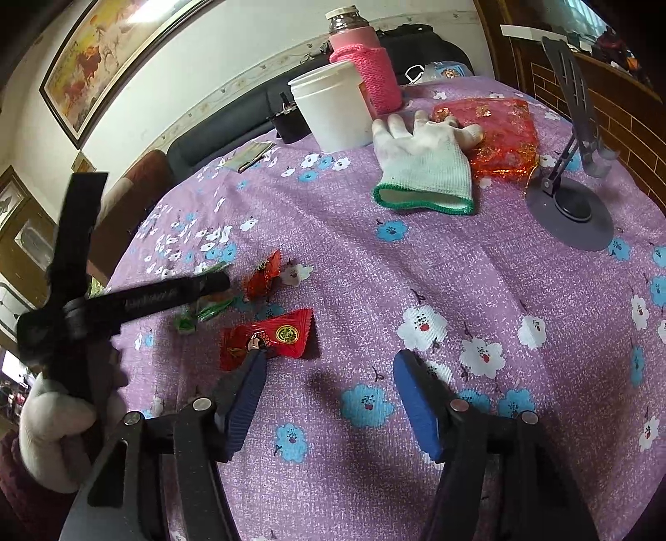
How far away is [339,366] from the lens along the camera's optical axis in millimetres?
134

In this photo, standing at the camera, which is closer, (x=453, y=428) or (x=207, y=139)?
(x=453, y=428)

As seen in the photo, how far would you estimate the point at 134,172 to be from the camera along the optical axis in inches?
46.52

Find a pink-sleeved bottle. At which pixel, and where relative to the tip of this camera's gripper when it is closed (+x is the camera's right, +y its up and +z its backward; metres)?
[366, 70], offset (0.048, 0.325, -0.118)

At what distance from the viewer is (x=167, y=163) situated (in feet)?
4.54

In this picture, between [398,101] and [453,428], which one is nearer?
[453,428]

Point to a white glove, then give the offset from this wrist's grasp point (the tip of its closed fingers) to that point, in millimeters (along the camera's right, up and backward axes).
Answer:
(424, 166), offset (71, 128, -39)

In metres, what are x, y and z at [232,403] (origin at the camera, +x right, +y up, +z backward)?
(-0.032, -0.039, -0.074)

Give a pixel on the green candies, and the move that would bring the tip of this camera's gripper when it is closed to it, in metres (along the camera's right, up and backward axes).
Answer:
(202, 314), offset (-0.114, 0.012, -0.078)

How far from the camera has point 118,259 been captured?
106.7 centimetres

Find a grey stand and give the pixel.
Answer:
(570,216)

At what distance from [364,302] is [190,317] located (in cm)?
16.5

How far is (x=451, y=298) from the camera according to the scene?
129mm

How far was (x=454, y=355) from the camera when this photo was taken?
0.10 meters

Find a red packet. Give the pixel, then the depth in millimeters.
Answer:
(270, 337), 153 millimeters

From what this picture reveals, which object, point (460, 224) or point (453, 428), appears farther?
point (460, 224)

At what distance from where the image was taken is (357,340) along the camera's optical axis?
5.45 inches

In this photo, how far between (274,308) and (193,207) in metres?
0.33

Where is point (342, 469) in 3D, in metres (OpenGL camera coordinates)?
(0.006, -0.088, -0.101)

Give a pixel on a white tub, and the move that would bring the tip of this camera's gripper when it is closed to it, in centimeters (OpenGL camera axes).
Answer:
[333,112], offset (0.3, 22.6, -10.2)

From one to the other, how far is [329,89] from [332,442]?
0.30m

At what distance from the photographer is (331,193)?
0.23 meters

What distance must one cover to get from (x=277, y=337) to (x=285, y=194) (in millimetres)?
164
